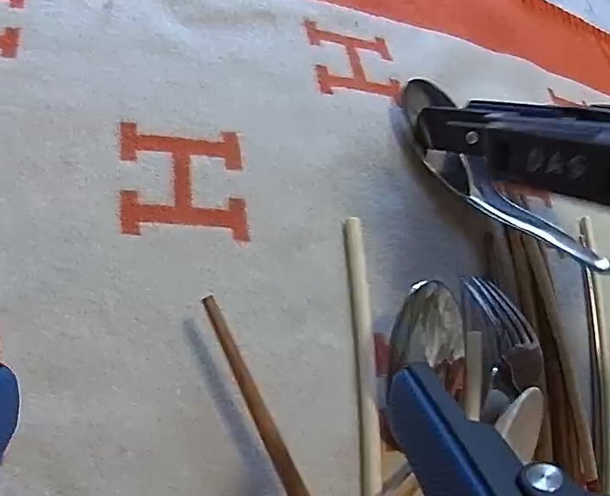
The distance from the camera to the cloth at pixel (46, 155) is 0.159m.
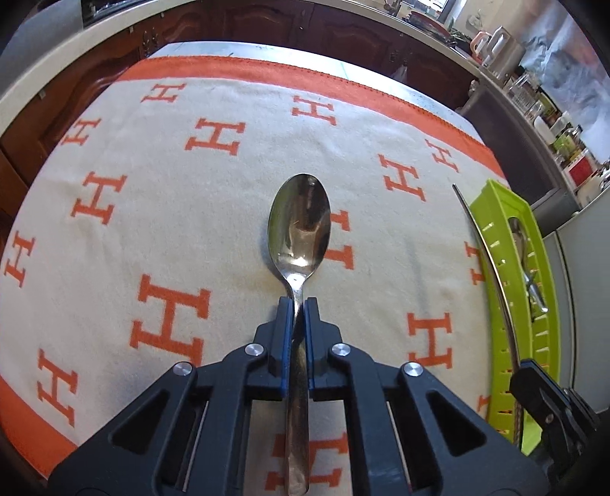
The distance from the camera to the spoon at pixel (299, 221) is 0.141m.
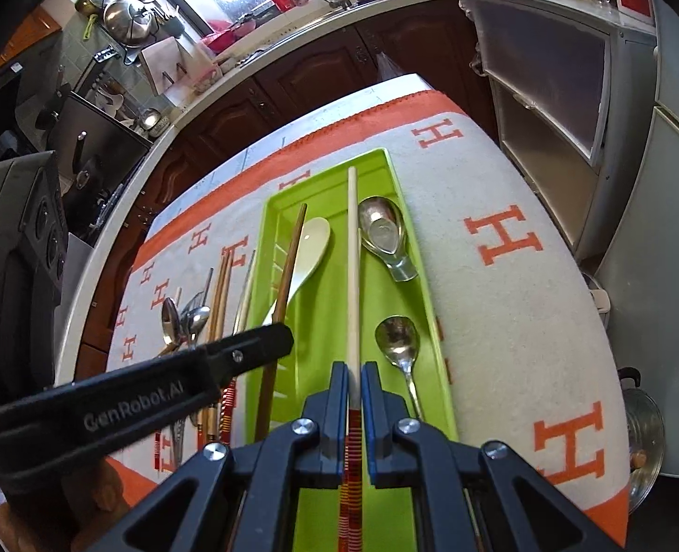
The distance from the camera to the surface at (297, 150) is 0.374m.
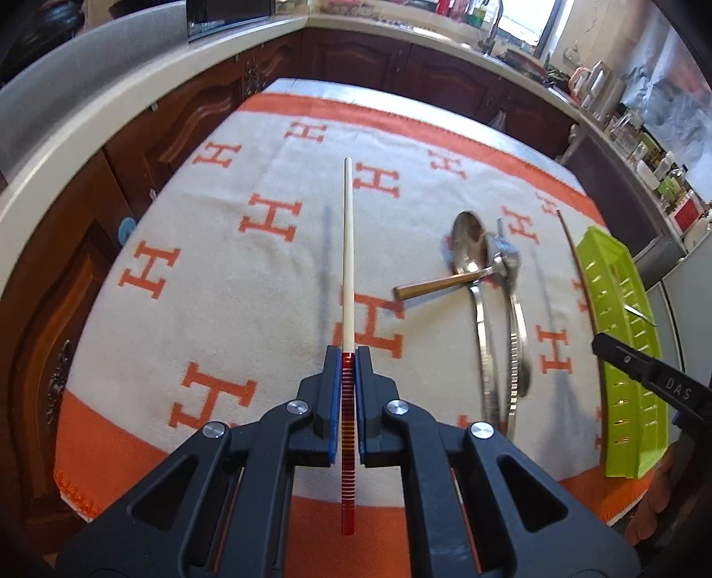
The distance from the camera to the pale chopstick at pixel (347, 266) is 0.152m.
